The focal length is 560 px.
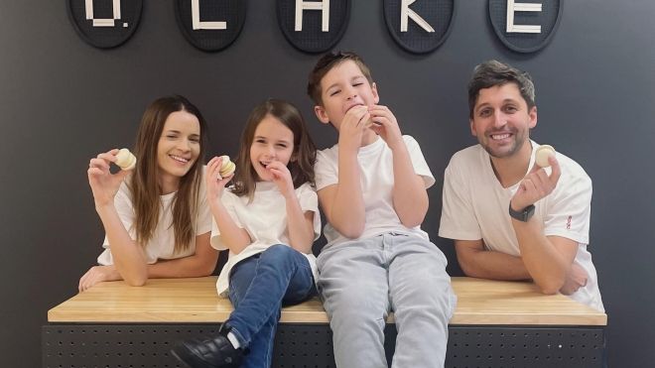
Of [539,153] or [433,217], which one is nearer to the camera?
[539,153]

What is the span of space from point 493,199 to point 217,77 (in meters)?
1.21

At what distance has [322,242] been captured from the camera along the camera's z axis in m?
2.42

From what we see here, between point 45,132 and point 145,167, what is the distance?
60 cm

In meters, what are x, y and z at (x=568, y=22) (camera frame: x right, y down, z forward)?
(1.00, -0.67, 2.34)

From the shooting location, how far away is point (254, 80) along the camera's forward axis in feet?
7.70

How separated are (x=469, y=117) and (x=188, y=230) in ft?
3.86

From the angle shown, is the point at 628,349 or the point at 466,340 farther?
the point at 628,349

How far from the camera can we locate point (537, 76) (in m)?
2.35

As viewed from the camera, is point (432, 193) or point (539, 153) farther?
point (432, 193)

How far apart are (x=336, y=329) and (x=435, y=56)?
1.29m

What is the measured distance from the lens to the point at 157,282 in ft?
6.62

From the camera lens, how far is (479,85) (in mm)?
2039

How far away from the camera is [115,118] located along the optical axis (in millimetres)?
2361

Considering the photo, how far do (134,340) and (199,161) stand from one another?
725 mm

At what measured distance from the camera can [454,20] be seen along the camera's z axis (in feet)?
7.50

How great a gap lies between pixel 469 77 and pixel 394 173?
2.37 ft

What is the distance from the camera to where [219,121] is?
7.76 ft

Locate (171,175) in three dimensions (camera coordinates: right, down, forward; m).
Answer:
(-0.59, -0.03, 2.13)

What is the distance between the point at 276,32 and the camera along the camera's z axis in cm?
232

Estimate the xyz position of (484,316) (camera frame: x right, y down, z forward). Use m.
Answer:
(0.46, 0.39, 1.64)
